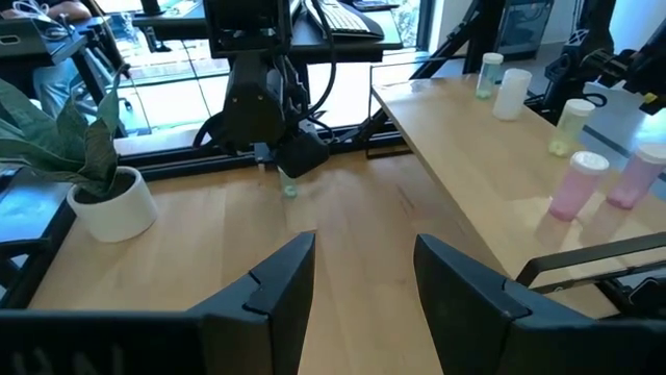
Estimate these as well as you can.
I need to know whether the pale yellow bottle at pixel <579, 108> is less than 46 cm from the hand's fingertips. yes
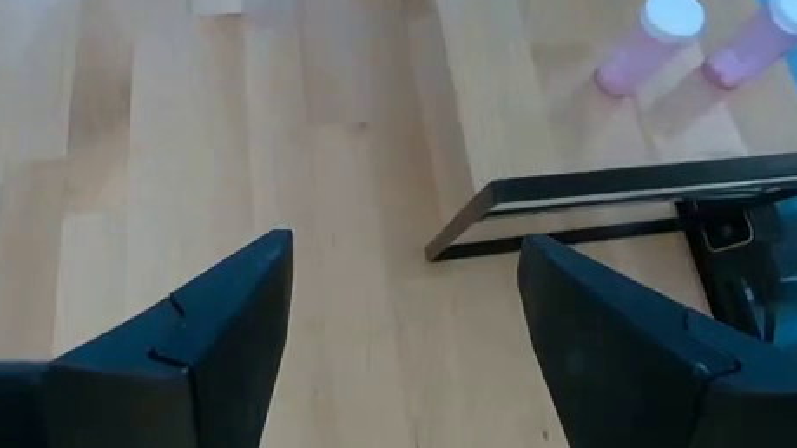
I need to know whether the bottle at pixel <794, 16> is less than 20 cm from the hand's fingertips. no
